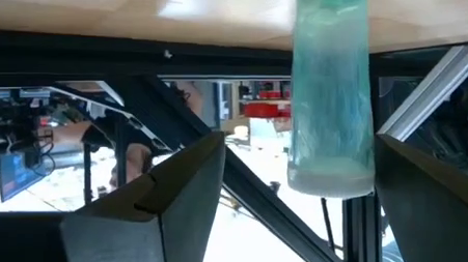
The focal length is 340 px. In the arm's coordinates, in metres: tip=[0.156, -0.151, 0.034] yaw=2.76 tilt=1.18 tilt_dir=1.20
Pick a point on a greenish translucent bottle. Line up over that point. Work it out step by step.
Greenish translucent bottle: at (330, 90)
Where the gripper would land: (299, 137)
Error right in the image ≈ 0.009 m
Error up in the image ≈ 0.010 m
Image right, in the arm's axes = (cos(yaw), sin(yaw)) = (cos(2.76), sin(2.76)) = (-0.928, 0.372)
Image up, in the arm's axes = (-sin(yaw), cos(yaw)) = (-0.372, -0.928)
Move = error right · image right + error up · image up = 0.009 · (-0.928, 0.372) + 0.010 · (-0.372, -0.928) = (-0.012, -0.006) m
Target = tip + move = (0.156, -0.151) + (-0.012, -0.006) = (0.144, -0.157) m
Length of the move = √((-0.012)² + (-0.006)²) = 0.013 m
Already lined up (within 0.02 m)? 0.013 < 0.02, so yes
